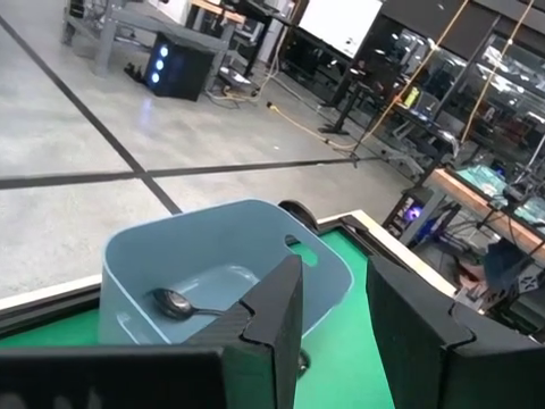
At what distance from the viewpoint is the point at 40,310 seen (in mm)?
370

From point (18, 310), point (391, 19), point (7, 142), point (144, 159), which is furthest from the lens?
point (391, 19)

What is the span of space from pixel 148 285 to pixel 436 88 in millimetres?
4767

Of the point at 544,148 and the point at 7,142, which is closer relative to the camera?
the point at 7,142

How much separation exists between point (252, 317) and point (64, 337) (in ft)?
1.23

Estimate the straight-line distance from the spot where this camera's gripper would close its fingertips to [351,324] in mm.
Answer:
504

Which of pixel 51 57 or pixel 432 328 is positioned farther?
pixel 51 57

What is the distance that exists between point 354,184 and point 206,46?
1857mm

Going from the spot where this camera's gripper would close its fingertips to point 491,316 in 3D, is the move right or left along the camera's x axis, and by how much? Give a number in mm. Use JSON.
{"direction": "right", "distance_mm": 400}

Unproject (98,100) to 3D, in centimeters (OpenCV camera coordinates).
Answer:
(-119.9, -71.9, 264.3)

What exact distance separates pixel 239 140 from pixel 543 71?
3.51 meters

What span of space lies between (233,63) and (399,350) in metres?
5.02

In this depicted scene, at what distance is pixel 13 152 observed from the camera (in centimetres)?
184.2

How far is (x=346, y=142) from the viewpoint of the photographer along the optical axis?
15.072 ft

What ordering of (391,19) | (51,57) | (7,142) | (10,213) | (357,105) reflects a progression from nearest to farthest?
(10,213) < (7,142) < (51,57) < (391,19) < (357,105)

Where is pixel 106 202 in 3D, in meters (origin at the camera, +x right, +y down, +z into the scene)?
(-0.789, -0.008, 1.821)

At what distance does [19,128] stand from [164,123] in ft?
3.20

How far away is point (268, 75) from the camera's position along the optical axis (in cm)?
522.0

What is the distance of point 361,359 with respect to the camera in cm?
51.7

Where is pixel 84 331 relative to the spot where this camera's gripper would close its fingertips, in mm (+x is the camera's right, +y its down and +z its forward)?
(-207, 108, 274)

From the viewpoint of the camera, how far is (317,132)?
4430mm

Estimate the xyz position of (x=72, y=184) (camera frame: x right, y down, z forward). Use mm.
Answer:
(-949, -94, 1823)

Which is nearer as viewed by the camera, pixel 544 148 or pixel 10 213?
pixel 10 213

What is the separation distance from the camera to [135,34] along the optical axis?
3241mm

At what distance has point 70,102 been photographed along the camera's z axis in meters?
2.46

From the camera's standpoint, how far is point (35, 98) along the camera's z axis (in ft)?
7.61

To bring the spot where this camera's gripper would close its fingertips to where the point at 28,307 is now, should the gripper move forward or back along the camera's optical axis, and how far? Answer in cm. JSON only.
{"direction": "forward", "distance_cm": 25.9}
